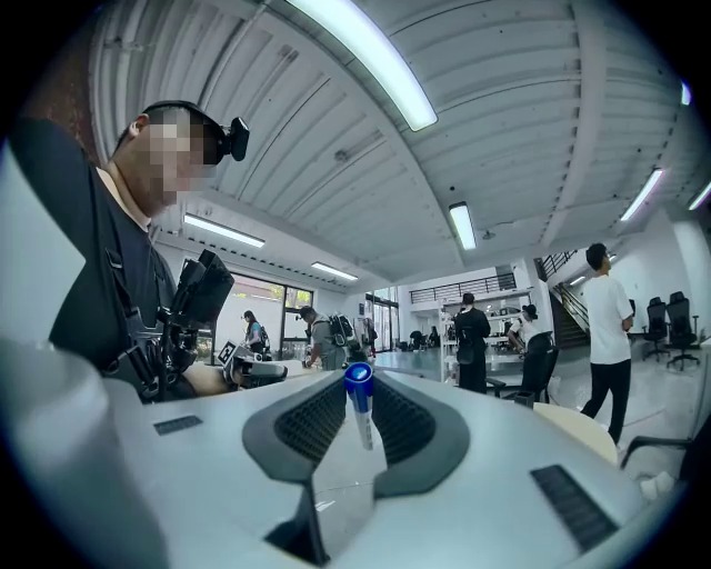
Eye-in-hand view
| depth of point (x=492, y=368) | 302.8 centimetres |
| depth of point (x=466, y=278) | 667.5 centimetres |
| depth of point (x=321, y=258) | 363.8 centimetres |
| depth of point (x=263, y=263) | 381.2 centimetres |
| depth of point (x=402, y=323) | 610.3 centimetres |
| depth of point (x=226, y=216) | 207.6 centimetres |
